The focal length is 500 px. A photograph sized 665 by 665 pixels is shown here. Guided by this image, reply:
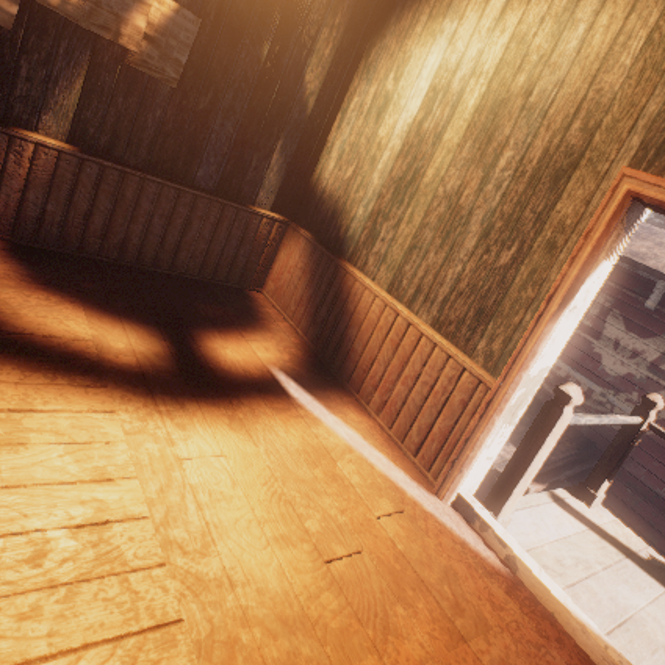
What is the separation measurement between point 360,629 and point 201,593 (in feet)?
2.26

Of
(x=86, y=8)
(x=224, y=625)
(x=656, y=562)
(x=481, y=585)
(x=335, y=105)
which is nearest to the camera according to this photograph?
(x=224, y=625)

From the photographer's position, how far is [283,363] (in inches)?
165

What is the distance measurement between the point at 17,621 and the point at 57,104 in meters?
3.48

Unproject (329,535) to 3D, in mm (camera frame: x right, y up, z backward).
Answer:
(-1, -1028, -2624)

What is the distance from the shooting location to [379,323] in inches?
158

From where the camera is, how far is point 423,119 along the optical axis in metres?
3.96

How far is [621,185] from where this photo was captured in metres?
2.59

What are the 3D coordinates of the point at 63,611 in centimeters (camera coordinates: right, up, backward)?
(-89, -92, -182)

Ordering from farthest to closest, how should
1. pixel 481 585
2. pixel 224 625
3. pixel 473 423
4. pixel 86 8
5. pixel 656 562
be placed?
pixel 656 562
pixel 86 8
pixel 473 423
pixel 481 585
pixel 224 625

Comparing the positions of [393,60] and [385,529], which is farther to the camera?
[393,60]

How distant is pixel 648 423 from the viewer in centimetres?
415

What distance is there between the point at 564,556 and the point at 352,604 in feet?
6.79

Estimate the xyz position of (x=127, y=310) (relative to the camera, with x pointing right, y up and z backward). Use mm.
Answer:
(-1509, 178, -3900)

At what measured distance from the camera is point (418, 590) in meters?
2.53

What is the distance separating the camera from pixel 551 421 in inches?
124

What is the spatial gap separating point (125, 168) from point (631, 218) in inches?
149

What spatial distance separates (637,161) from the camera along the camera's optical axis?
262cm

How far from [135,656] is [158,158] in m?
3.71

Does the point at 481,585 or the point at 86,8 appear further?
the point at 86,8

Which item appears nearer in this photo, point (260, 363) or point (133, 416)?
point (133, 416)

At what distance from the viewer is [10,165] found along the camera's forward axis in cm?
385

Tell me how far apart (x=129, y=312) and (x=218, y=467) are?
1.69 metres
